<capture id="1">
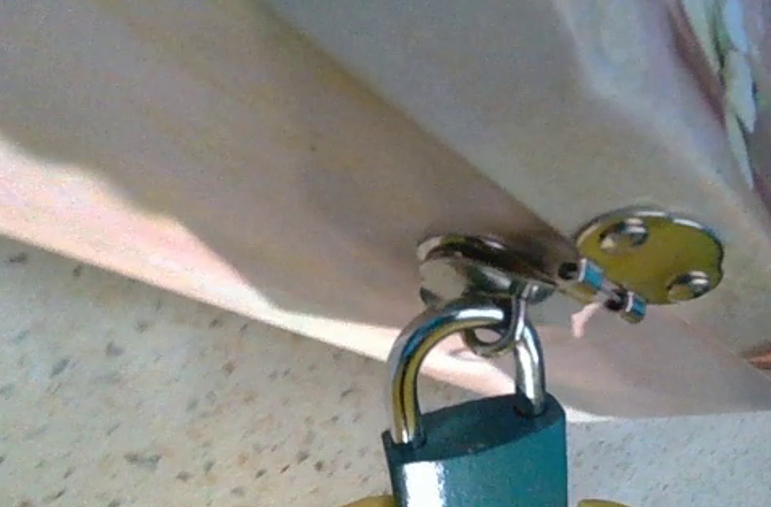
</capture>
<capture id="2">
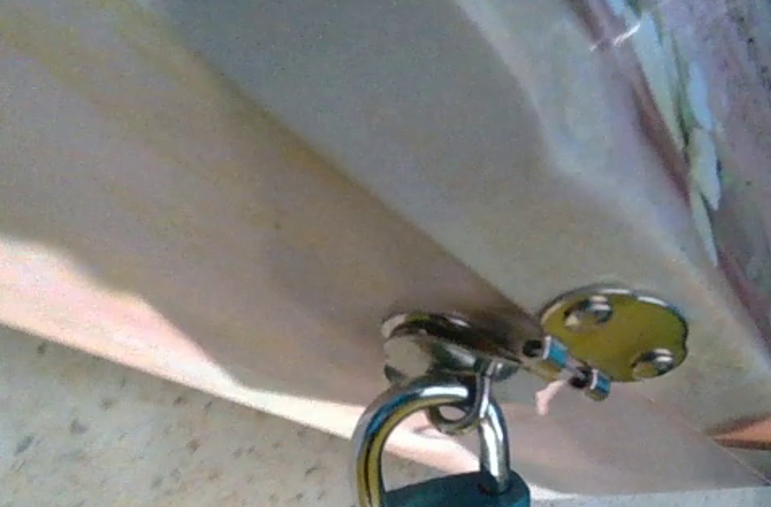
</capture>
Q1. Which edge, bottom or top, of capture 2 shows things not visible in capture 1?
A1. top

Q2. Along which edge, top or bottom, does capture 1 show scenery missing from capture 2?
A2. bottom

